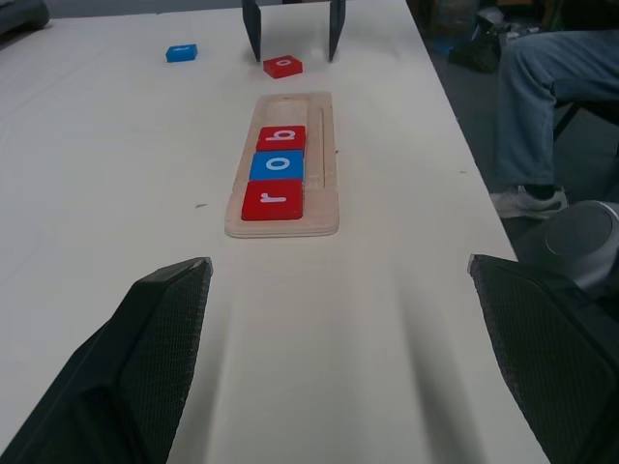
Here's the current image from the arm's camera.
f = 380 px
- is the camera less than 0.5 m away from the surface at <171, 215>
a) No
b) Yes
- b
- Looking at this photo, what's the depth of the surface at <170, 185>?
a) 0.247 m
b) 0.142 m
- a
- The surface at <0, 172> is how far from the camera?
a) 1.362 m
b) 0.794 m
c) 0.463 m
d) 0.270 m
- d
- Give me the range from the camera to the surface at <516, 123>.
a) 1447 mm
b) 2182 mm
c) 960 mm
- c
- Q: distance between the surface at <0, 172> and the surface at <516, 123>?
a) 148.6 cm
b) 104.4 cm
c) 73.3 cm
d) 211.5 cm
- b
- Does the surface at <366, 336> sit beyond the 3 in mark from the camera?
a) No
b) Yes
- b
